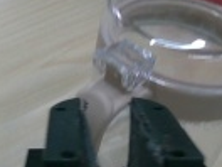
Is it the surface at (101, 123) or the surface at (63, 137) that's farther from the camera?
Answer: The surface at (101, 123)
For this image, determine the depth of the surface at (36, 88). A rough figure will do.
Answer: Approx. 11 inches
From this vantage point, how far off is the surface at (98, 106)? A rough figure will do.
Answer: Approx. 5 inches
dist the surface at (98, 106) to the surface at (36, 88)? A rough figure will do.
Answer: Approx. 6 inches
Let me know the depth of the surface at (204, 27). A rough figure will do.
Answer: Approx. 7 inches
